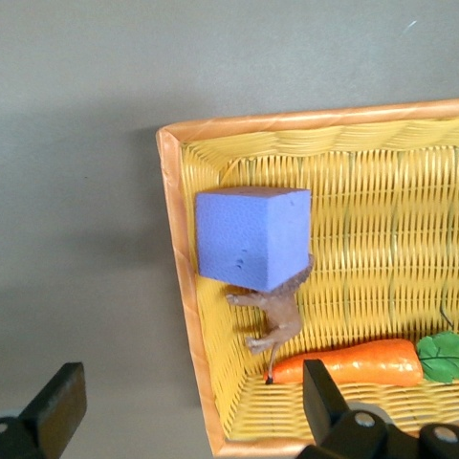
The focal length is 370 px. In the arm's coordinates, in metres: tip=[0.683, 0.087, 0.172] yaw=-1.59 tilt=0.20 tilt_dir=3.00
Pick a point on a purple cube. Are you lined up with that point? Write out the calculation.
Purple cube: pixel (252, 229)
Spot straight below the gripper: (206, 268)
Error right in the picture ≈ 0.031 m
Error up in the picture ≈ 0.035 m
Picture right, in the arm's axes = (cos(yaw), sin(yaw)) = (cos(-1.59), sin(-1.59)) = (-0.019, -1.000)
Picture up, in the arm's axes = (-sin(yaw), cos(yaw)) = (1.000, -0.019)
Move = error right × picture right + error up × picture up = 0.031 × (-0.019, -1.000) + 0.035 × (1.000, -0.019) = (0.034, -0.032) m
New position = tip + move = (0.683, 0.087) + (0.034, -0.032) = (0.717, 0.055) m
Distance to move = √(0.034² + (-0.032)²) = 0.047 m
Lined up (within 0.02 m)? 0.047 ≥ 0.02, so no
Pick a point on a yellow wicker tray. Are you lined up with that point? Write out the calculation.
Yellow wicker tray: pixel (416, 184)
Spot straight below the gripper: (206, 268)
Error right in the picture ≈ 0.176 m
Error up in the picture ≈ 0.046 m
Picture right, in the arm's axes = (cos(yaw), sin(yaw)) = (cos(-1.59), sin(-1.59)) = (-0.019, -1.000)
Picture up, in the arm's axes = (-sin(yaw), cos(yaw)) = (1.000, -0.019)
Move = error right × picture right + error up × picture up = 0.176 × (-0.019, -1.000) + 0.046 × (1.000, -0.019) = (0.043, -0.177) m
New position = tip + move = (0.683, 0.087) + (0.043, -0.177) = (0.726, -0.090) m
Distance to move = √(0.043² + (-0.177)²) = 0.182 m
Lined up (within 0.02 m)? 0.182 ≥ 0.02, so no
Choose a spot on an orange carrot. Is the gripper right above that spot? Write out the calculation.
Orange carrot: pixel (384, 360)
Spot straight below the gripper: (206, 268)
Error right in the picture ≈ 0.157 m
Error up in the picture ≈ -0.111 m
Picture right, in the arm's axes = (cos(yaw), sin(yaw)) = (cos(-1.59), sin(-1.59)) = (-0.019, -1.000)
Picture up, in the arm's axes = (-sin(yaw), cos(yaw)) = (1.000, -0.019)
Move = error right × picture right + error up × picture up = 0.157 × (-0.019, -1.000) + (-0.111) × (1.000, -0.019) = (-0.114, -0.155) m
New position = tip + move = (0.683, 0.087) + (-0.114, -0.155) = (0.569, -0.068) m
Distance to move = √((-0.114)² + (-0.155)²) = 0.192 m
Lined up (within 0.02 m)? 0.192 ≥ 0.02, so no
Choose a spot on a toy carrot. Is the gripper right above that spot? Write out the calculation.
Toy carrot: pixel (442, 358)
Spot straight below the gripper: (206, 268)
Error right in the picture ≈ 0.206 m
Error up in the picture ≈ -0.105 m
Picture right, in the arm's axes = (cos(yaw), sin(yaw)) = (cos(-1.59), sin(-1.59)) = (-0.019, -1.000)
Picture up, in the arm's axes = (-sin(yaw), cos(yaw)) = (1.000, -0.019)
Move = error right × picture right + error up × picture up = 0.206 × (-0.019, -1.000) + (-0.105) × (1.000, -0.019) = (-0.109, -0.204) m
New position = tip + move = (0.683, 0.087) + (-0.109, -0.204) = (0.574, -0.117) m
Distance to move = √((-0.109)² + (-0.204)²) = 0.231 m
Lined up (within 0.02 m)? 0.231 ≥ 0.02, so no
